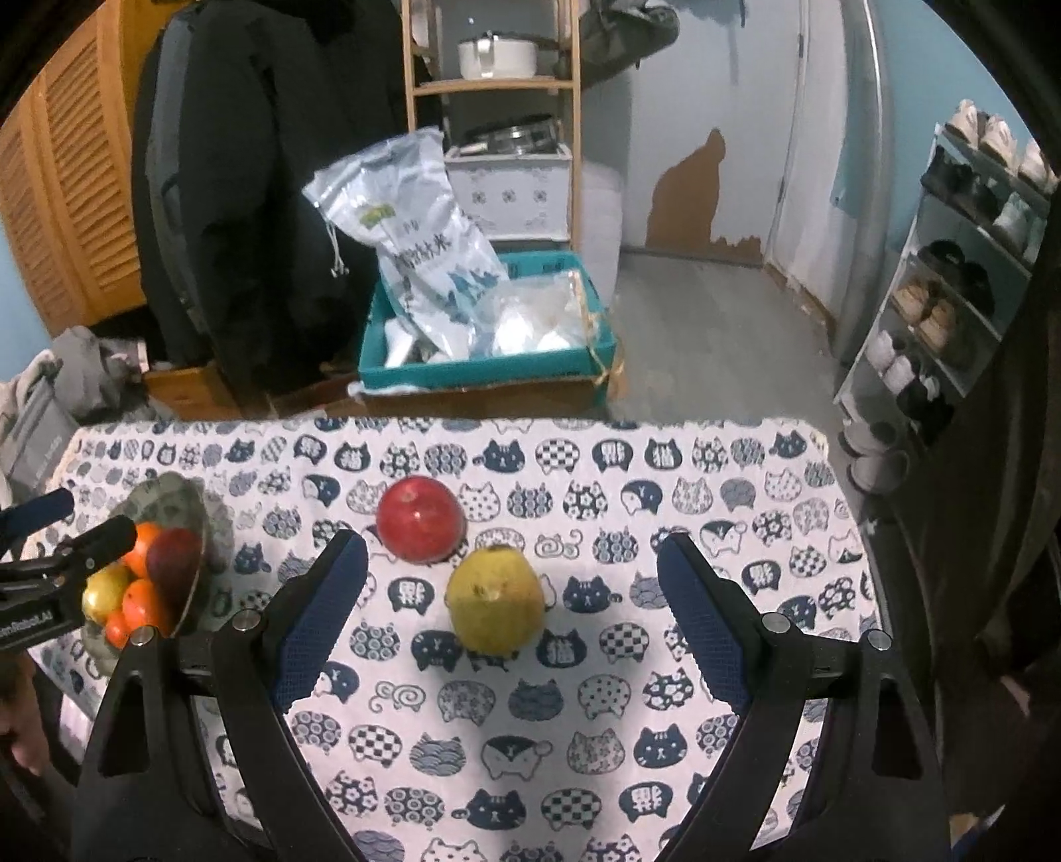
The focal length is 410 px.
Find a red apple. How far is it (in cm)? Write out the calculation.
Location: (420, 519)
Edge pixels: (389, 487), (450, 555)
Size in the image = sqrt((450 - 389)**2 + (555 - 487)**2) = 91 px
Actual size ~ 7.2 cm
Depth = focal length * actual size / size in the image = 410 * 7.2 / 91 = 32.4 cm
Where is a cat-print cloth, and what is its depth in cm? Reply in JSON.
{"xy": [597, 697], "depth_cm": 25.1}
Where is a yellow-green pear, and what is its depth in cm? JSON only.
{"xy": [495, 601], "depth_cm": 25.7}
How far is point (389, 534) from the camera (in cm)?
30.0
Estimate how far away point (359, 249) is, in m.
0.56
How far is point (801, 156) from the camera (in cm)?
103.9
